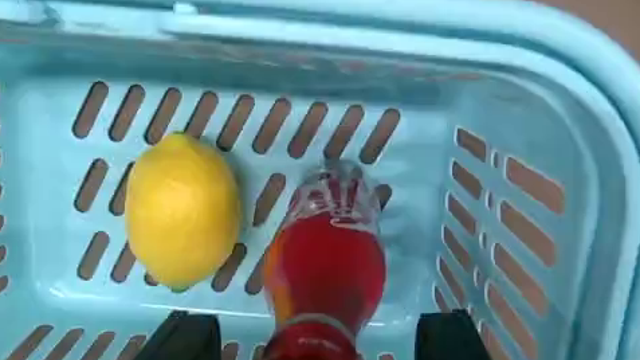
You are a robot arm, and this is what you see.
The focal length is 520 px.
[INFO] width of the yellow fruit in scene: 6.0 cm
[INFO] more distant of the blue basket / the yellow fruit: The yellow fruit
